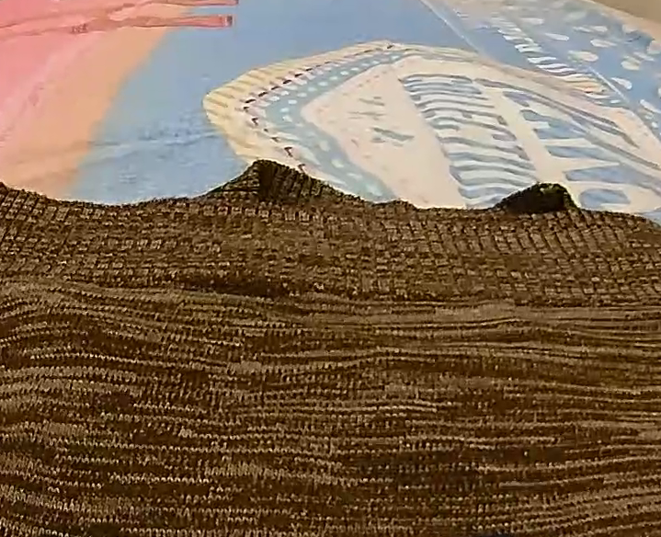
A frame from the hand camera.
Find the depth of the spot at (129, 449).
107 millimeters
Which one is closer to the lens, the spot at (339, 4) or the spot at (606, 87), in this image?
the spot at (606, 87)
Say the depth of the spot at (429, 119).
292 millimeters
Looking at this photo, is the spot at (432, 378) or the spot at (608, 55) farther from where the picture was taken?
the spot at (608, 55)
